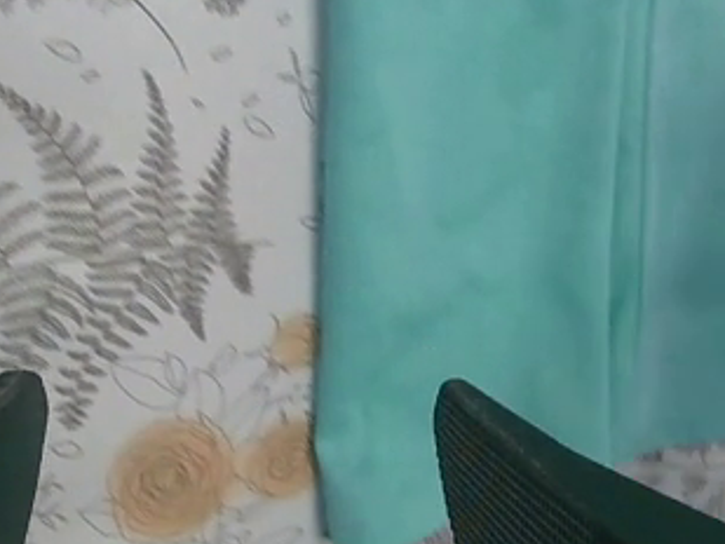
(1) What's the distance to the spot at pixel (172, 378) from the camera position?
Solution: About 10.4 in
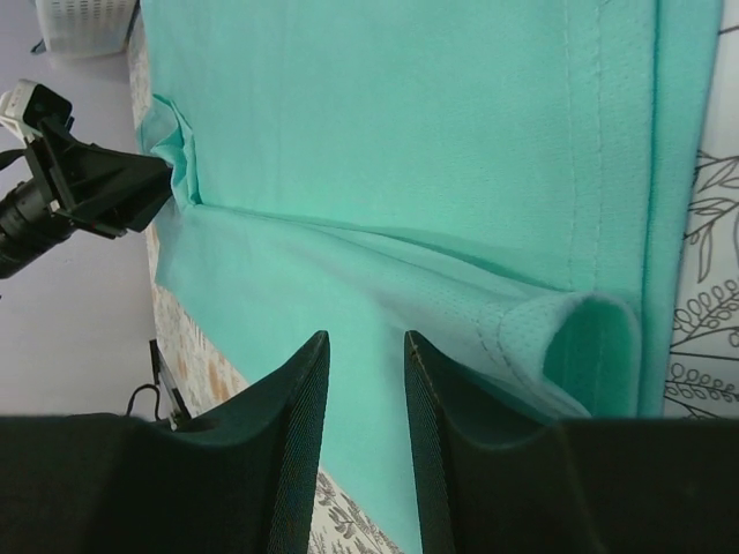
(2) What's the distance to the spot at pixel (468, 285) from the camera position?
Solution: About 4.9 in
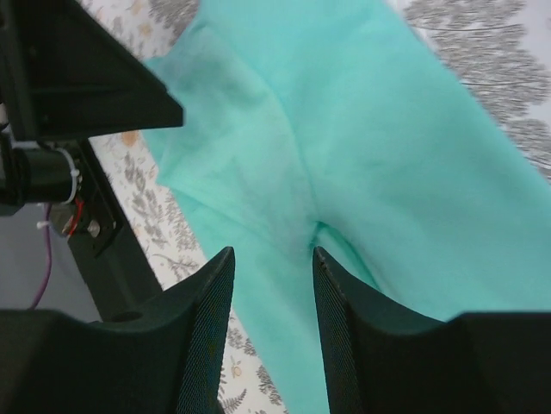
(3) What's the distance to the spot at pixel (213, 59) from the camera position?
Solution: About 10.3 in
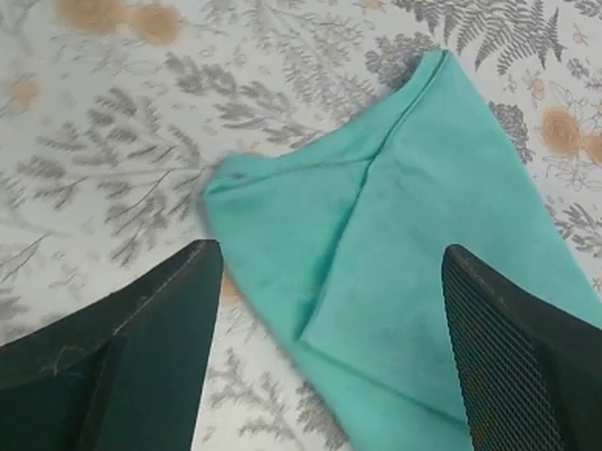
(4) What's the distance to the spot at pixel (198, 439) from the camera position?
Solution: About 14.0 in
